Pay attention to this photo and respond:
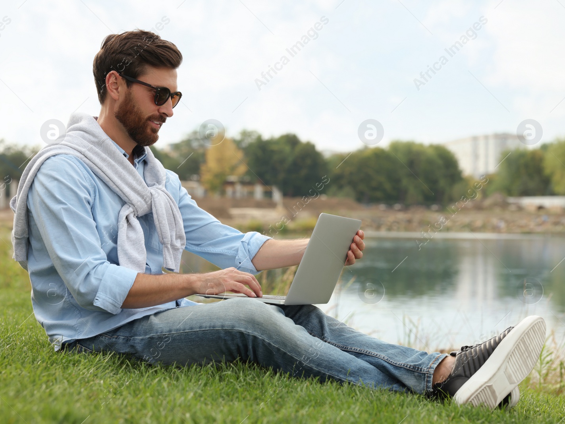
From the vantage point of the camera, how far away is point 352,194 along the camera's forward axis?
4218 cm

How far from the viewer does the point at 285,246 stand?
2276 mm

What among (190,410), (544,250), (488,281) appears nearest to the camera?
(190,410)

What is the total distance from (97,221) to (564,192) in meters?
40.3

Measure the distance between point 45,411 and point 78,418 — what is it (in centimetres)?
8

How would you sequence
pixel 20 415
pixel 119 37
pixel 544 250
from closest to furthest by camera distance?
pixel 20 415
pixel 119 37
pixel 544 250

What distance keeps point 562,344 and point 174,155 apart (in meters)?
40.2

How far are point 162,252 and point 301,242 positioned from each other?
59 cm

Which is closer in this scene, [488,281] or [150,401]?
[150,401]

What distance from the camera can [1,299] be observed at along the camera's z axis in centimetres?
423

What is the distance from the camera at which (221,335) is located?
5.88 ft

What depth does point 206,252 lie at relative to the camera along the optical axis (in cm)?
244

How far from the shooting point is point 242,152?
42755mm

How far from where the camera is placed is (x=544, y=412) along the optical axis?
1.89m

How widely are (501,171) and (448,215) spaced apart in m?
16.5

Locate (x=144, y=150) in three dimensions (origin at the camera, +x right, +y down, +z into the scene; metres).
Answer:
(-0.59, -0.26, 2.21)

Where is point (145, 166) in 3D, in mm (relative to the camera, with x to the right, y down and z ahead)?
(-586, -194, 2230)

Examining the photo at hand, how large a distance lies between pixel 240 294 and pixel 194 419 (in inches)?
27.1

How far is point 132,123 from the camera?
6.77 feet

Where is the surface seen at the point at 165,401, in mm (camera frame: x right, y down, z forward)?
(-327, 532, 1459)

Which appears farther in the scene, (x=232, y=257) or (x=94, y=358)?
(x=232, y=257)

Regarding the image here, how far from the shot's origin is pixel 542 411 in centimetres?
191
